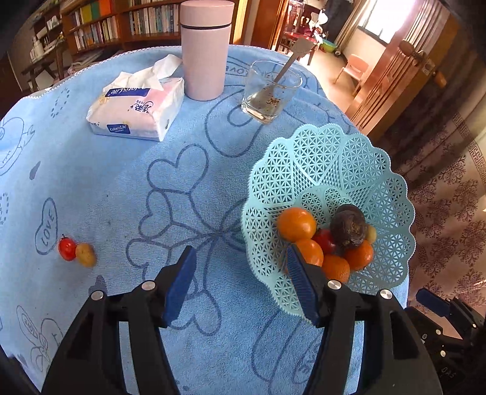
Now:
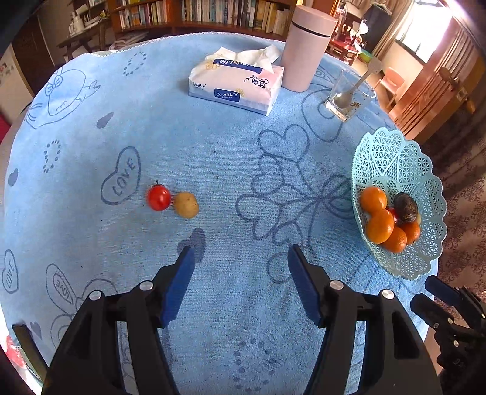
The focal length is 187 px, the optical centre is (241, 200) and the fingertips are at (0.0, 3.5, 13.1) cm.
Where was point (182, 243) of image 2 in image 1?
[90, 288]
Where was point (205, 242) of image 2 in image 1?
[106, 289]
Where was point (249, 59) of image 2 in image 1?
[139, 81]
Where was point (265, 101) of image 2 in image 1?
[151, 127]
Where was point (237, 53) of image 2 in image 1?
[129, 77]
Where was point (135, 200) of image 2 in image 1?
[56, 251]
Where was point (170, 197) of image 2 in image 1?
[75, 248]
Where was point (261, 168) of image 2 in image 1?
[148, 208]
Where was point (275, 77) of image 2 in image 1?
[165, 94]
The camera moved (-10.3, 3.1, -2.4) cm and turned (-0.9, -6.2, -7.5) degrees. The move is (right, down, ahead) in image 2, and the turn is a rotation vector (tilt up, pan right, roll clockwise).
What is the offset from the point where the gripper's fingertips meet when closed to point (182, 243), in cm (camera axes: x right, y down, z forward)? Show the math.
Same point in image 1: (90, 288)
Lens distortion: too large to triangulate
Estimated depth ≈ 18.4 cm
Right of the camera ≈ -6.1 cm
Down from the camera ≈ 4.4 cm
From the fingertips = (right, down, depth) − fingertips = (-6.1, 4.4, 18.4) − (0.0, 3.5, 13.1) = (-6.1, 0.9, 5.3) cm
Between the fingers? no
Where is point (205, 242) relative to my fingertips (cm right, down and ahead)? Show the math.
Same point in image 1: (106, 289)
Lens distortion: too large to triangulate
Estimated depth ≈ 18.6 cm
Right of the camera ≈ -3.7 cm
Down from the camera ≈ 4.3 cm
From the fingertips = (right, down, depth) − fingertips = (-3.7, 4.3, 18.6) − (0.0, 3.5, 13.1) = (-3.7, 0.8, 5.5) cm
Between the fingers? no
